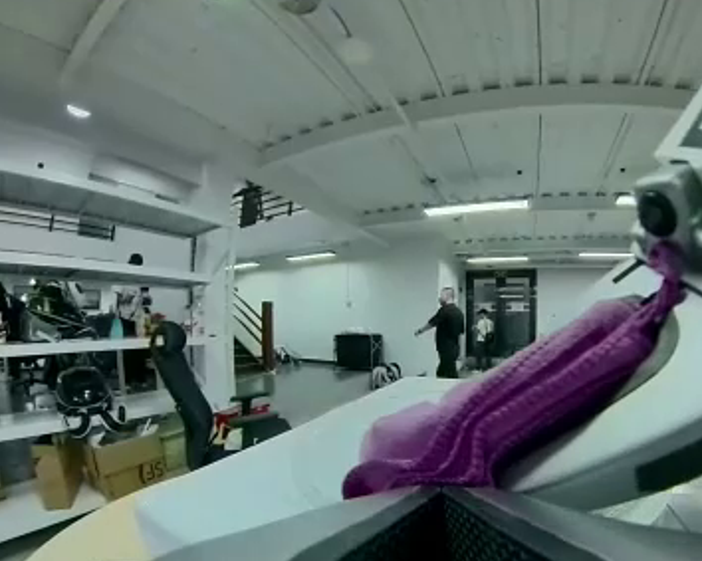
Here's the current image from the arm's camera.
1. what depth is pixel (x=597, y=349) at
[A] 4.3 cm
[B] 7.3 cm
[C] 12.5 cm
B
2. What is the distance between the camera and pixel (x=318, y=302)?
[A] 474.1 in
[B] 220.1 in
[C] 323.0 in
B
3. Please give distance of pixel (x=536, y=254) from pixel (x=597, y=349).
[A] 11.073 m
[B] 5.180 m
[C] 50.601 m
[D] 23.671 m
B
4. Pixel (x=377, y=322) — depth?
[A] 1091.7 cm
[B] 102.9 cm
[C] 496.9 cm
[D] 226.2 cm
C
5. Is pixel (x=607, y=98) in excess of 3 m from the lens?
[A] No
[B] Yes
A
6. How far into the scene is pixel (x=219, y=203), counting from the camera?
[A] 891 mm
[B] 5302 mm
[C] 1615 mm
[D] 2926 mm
D
